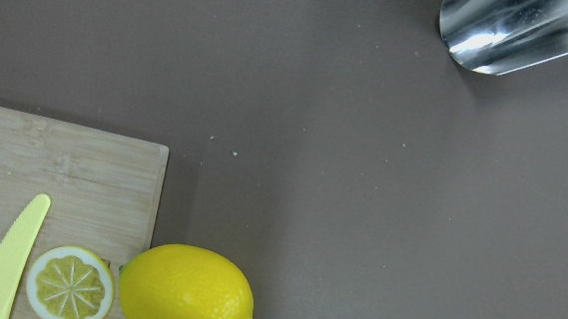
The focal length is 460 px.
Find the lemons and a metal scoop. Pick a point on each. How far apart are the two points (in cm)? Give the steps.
Lemons: at (185, 299), depth ≈ 27.0 cm
Metal scoop: at (529, 0), depth ≈ 29.2 cm
Gap across the image ≈ 28.1 cm
Depth gap = 29.2 − 27.0 = 2.2 cm
Straight-line distance = √(gap across the image² + depth gap²) = √(28.1² + 2.2²) = 28.2 cm
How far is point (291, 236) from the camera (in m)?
0.330
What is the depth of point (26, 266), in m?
0.313
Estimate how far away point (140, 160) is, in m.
0.312
